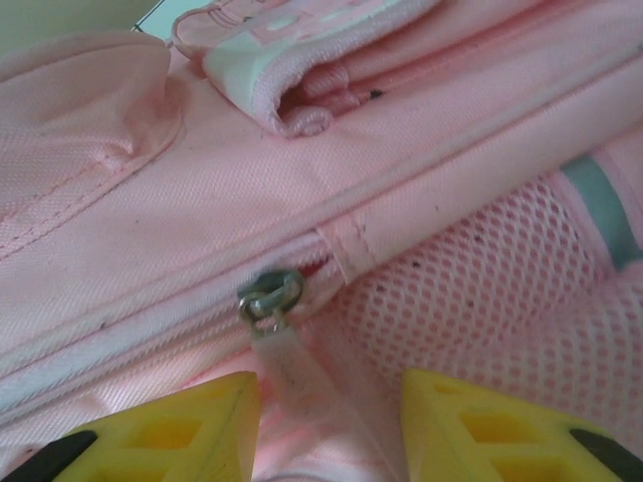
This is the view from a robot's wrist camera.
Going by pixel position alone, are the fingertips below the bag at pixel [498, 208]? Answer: yes
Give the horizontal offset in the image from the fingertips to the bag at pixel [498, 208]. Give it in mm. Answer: right by 42 millimeters
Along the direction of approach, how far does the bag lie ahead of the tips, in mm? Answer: 24 millimeters
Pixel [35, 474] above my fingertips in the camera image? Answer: no
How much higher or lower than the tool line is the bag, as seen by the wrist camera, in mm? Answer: up by 37 millimeters
